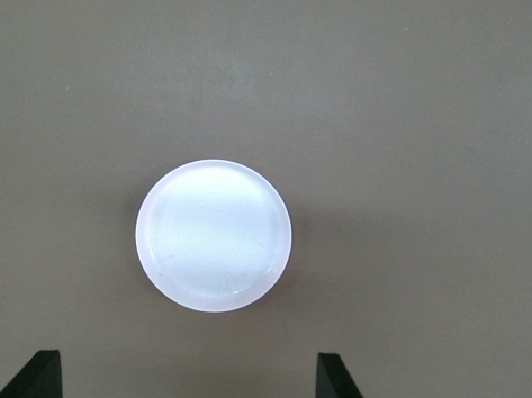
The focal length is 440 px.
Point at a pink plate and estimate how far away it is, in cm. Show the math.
Position in the image: (213, 235)
Edges: (135, 236), (291, 236)
Size in pixels = 291 − 135 = 156 px
Real size ≈ 18.7 cm
Distance from the camera = focal length × real size ÷ size in pixels = 440 × 18.7 ÷ 156 = 52.7 cm
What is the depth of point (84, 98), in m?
0.519
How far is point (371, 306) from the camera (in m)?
0.542
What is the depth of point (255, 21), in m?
0.500
